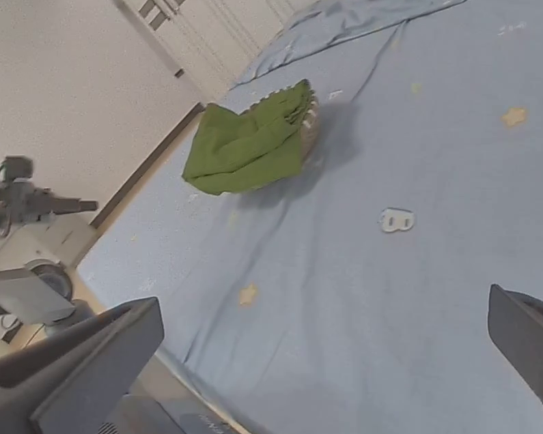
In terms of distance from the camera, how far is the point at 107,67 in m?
3.22

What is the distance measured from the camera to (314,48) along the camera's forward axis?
1052mm

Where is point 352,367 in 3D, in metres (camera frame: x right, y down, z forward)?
(0.074, 0.146, 0.332)

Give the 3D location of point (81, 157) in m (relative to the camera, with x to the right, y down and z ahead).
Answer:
(-1.819, -0.487, 3.178)

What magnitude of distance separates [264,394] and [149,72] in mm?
3700

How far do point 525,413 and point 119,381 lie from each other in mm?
267

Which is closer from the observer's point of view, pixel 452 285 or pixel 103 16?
pixel 452 285

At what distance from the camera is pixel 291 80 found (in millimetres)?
1027

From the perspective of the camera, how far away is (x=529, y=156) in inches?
12.62

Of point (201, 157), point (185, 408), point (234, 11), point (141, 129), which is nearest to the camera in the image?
point (185, 408)

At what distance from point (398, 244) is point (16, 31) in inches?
153.64

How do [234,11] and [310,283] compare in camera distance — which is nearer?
[310,283]

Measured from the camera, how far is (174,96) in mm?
3588

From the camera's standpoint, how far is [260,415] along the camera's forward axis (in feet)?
1.19

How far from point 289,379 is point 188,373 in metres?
0.17

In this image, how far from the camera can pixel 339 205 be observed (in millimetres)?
498

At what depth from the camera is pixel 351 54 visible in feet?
2.78

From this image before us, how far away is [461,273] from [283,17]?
5.676 feet

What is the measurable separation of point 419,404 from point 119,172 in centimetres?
356.0

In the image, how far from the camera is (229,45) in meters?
2.06

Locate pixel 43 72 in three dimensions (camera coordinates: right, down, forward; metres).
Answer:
(-2.217, -1.239, 2.895)

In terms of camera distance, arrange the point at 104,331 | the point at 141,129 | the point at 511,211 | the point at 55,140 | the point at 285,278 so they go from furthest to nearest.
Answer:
1. the point at 141,129
2. the point at 55,140
3. the point at 285,278
4. the point at 511,211
5. the point at 104,331

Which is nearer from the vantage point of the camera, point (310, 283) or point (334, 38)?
point (310, 283)
